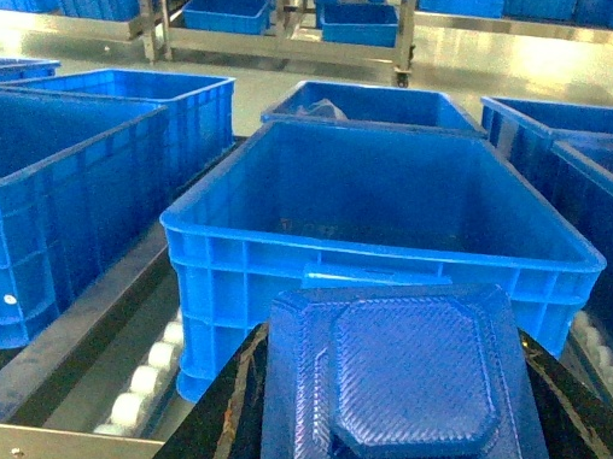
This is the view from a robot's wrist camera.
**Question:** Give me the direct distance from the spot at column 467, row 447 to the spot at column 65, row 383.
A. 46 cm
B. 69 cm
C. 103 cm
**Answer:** A.

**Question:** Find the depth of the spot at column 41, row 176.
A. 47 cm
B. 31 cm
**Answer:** A.

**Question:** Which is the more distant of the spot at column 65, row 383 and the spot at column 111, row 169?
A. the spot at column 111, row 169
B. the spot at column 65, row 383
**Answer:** A.

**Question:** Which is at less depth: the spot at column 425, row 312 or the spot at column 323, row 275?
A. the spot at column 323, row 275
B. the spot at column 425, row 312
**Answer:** B.

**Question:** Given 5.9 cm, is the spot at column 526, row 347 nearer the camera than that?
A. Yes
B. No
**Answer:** B.

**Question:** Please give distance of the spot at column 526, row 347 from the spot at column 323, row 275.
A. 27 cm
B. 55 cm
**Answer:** A.

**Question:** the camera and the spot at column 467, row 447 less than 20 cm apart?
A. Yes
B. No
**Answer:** A.

